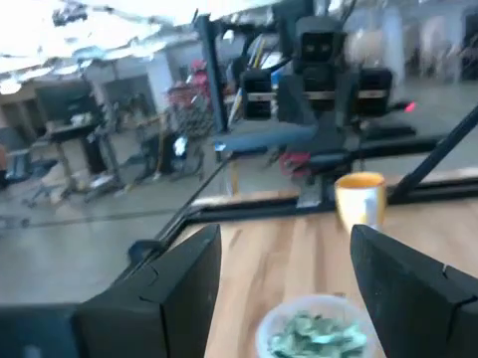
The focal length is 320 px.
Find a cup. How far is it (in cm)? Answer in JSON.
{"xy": [359, 187], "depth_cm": 61.3}
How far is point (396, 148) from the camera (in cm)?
94.2
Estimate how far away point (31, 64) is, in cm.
376.2
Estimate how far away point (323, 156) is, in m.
0.674
